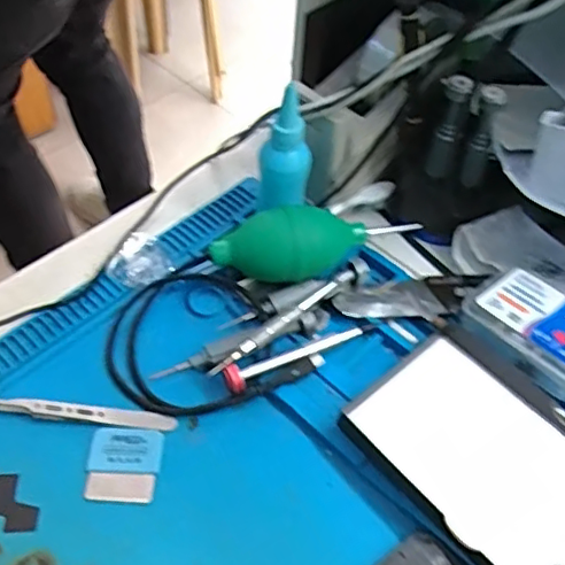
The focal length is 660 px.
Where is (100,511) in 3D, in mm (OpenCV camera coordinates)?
(-97, 122, 357)

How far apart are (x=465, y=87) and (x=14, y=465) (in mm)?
340

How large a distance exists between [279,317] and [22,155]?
744 mm

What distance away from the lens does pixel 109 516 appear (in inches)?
14.01

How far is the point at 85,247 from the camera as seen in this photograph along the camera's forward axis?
46.9 cm

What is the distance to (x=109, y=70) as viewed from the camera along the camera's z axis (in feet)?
3.816

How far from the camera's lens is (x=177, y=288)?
444 mm

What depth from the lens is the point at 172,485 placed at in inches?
14.53

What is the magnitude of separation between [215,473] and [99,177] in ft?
3.461

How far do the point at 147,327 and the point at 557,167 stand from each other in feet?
0.899

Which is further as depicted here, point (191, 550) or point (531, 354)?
point (531, 354)

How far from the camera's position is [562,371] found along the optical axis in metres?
0.381

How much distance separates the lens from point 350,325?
1.408ft

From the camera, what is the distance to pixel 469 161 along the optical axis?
0.434m

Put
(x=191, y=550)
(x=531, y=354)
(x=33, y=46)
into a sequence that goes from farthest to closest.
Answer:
(x=33, y=46)
(x=531, y=354)
(x=191, y=550)

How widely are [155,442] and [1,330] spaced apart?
12.5 centimetres

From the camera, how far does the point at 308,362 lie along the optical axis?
404mm

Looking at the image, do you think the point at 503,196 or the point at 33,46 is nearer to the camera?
the point at 503,196

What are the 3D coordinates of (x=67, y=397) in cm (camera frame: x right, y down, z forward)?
(-12.8, 6.8, 39.4)

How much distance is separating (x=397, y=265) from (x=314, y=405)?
0.123m

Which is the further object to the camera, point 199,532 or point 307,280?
point 307,280

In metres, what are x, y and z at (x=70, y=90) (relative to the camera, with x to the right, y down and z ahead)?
(-0.388, -0.353, 1.197)

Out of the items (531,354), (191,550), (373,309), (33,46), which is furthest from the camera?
(33,46)
